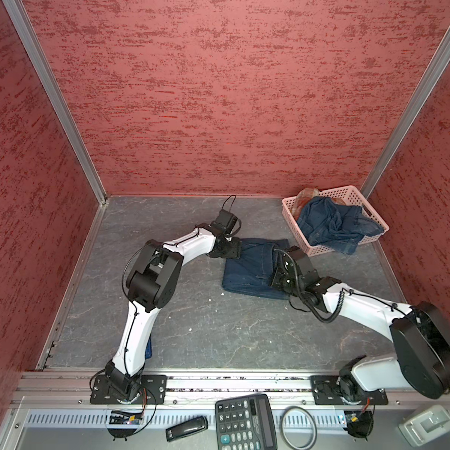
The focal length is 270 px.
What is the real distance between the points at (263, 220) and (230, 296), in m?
0.38
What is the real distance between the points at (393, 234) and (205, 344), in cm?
82.6
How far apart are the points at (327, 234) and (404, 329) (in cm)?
60.0
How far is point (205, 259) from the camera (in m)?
1.03
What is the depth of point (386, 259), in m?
1.10
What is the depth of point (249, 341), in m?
0.84
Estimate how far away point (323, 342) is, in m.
0.84
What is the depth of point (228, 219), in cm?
84.0
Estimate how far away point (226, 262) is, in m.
1.00
